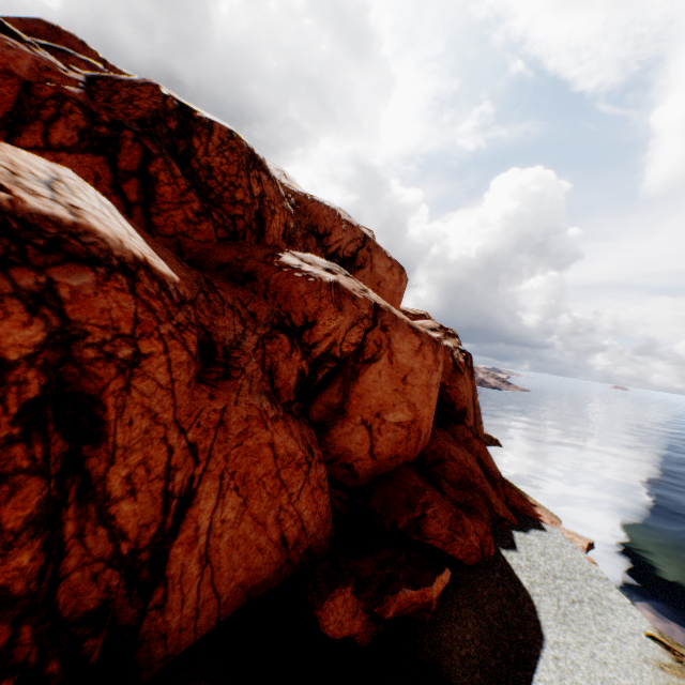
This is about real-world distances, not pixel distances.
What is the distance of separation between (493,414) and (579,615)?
6615 cm

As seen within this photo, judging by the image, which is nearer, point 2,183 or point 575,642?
point 2,183

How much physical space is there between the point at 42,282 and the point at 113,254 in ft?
6.02

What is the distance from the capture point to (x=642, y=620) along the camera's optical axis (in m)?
18.0

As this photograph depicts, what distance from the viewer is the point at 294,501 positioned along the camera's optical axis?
13500 millimetres

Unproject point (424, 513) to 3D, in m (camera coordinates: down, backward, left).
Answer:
(8.83, -17.72, -4.24)

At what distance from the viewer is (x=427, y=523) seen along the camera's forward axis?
17.5 m

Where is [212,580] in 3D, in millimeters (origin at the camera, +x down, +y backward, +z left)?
(7382, -10617, 4031)

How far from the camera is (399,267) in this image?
38250mm

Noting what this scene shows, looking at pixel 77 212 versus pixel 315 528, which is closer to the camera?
pixel 77 212

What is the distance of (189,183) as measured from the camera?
1579 centimetres

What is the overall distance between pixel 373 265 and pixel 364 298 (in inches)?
649

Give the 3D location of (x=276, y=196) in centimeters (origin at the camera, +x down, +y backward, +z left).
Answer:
(-929, -2178, 419)

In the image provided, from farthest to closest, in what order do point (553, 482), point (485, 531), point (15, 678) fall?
point (553, 482) > point (485, 531) > point (15, 678)

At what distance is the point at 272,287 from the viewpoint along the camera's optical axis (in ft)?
54.7

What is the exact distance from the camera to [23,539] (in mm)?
5664

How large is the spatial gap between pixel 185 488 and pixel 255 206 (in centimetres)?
1490

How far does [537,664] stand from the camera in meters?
13.0

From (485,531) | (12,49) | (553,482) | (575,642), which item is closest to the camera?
(12,49)

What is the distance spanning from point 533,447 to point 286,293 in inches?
2011

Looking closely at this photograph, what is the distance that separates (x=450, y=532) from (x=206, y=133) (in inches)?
933

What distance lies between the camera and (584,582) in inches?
763

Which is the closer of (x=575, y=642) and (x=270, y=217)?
(x=575, y=642)
